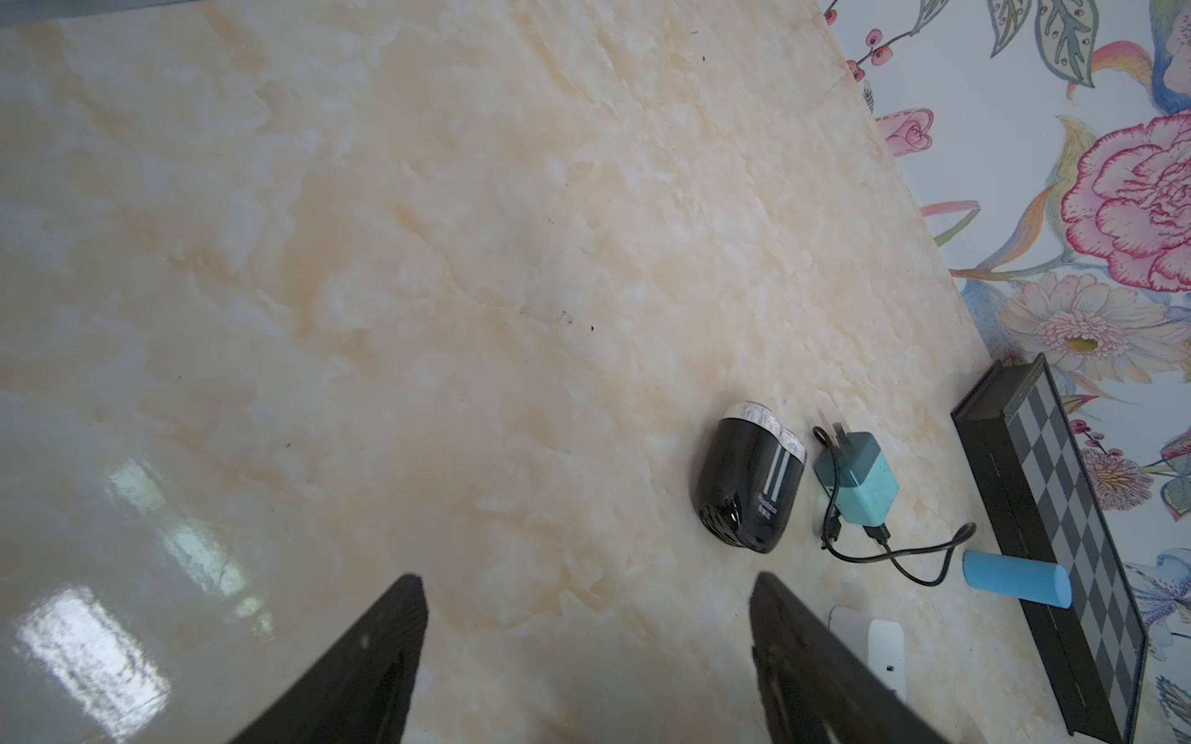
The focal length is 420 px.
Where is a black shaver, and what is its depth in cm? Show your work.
Pixel: (754, 463)
Opposite edges: (728, 544), (772, 413)
Span in pixels = sqrt((772 - 728)^2 + (544 - 413)^2) = 138 px
True span: about 7.0 cm
Depth = focal length * true span / span in pixels = 420 * 7.0 / 138 = 21.3 cm
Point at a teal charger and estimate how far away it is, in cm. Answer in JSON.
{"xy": [866, 476], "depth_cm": 27.0}
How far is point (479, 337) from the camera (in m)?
0.192
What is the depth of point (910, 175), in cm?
46.7
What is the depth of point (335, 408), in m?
0.160
